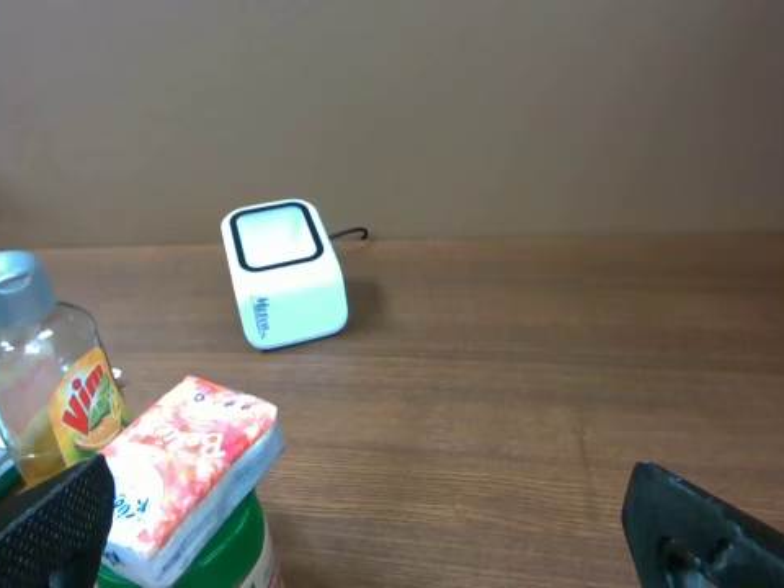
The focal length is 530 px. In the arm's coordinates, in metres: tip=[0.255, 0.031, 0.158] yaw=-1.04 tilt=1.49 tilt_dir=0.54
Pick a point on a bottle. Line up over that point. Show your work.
Bottle: at (49, 391)
Where the gripper would land: below the image
Gap right in the image: about -0.153 m
Gap up in the image: about 0.121 m
Image right, in the arm's axes = (cos(yaw), sin(yaw)) = (cos(-1.04), sin(-1.04)) = (0.506, -0.862)
Image up, in the arm's axes = (-sin(yaw), cos(yaw)) = (0.862, 0.506)
Move = gap right * image right + gap up * image up = -0.153 * (0.506, -0.862) + 0.121 * (0.862, 0.506) = (0.027, 0.193) m
New position = tip + move = (0.255, 0.031) + (0.027, 0.193) = (0.282, 0.224) m
Distance to move = sqrt(0.027^2 + 0.193^2) = 0.195 m
Lined up already (within 0.02 m)? 0.195 >= 0.02, so no
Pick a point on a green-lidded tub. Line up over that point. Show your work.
Green-lidded tub: at (234, 564)
Where the gripper would land: below the image
Gap right in the image: about -0.057 m
Gap up in the image: about 0.053 m
Image right, in the arm's axes = (cos(yaw), sin(yaw)) = (cos(-1.04), sin(-1.04)) = (0.506, -0.862)
Image up, in the arm's axes = (-sin(yaw), cos(yaw)) = (0.862, 0.506)
Move = gap right * image right + gap up * image up = -0.057 * (0.506, -0.862) + 0.053 * (0.862, 0.506) = (0.017, 0.076) m
New position = tip + move = (0.255, 0.031) + (0.017, 0.076) = (0.272, 0.107) m
Distance to move = sqrt(0.017^2 + 0.076^2) = 0.078 m
Lined up already (within 0.02 m)? 0.078 >= 0.02, so no
